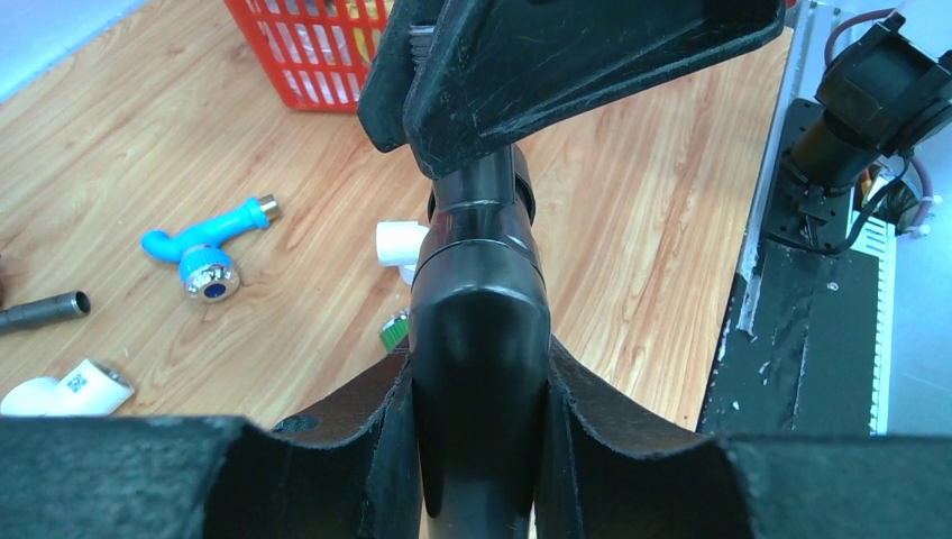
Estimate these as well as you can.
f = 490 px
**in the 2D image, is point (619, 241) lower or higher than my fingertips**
Higher

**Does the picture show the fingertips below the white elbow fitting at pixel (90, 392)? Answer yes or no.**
No

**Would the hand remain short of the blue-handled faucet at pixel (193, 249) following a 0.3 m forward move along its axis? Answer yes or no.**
No

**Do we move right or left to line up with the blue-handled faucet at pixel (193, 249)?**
Left

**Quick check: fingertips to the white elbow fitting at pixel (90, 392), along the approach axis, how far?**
2.2 in

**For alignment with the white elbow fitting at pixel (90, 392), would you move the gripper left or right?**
Left

